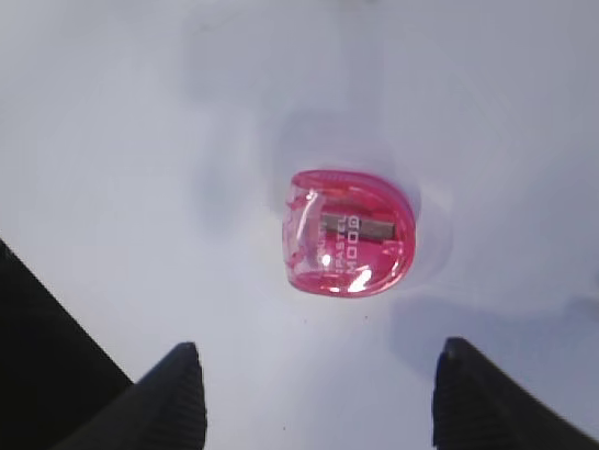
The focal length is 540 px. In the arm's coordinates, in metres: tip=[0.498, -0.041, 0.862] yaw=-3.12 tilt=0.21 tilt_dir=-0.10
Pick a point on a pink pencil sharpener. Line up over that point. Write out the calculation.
Pink pencil sharpener: at (348, 235)
Going straight down, the gripper lands at: (344, 266)
Error right in the image ~ 0.001 m
Error up in the image ~ 0.010 m
Image right, in the arm's axes = (cos(yaw), sin(yaw)) = (cos(-3.12), sin(-3.12)) = (-1.000, -0.022)
Image up, in the arm's axes = (-sin(yaw), cos(yaw)) = (0.022, -1.000)
Move = error right * image right + error up * image up = 0.001 * (-1.000, -0.022) + 0.010 * (0.022, -1.000) = (-0.001, -0.010) m
Target = tip + move = (0.498, -0.041) + (-0.001, -0.010) = (0.497, -0.051) m
Length of the move = sqrt((-0.001)**2 + (-0.010)**2) = 0.010 m
Lined up already (within 0.02 m)? 0.010 < 0.02, so yes
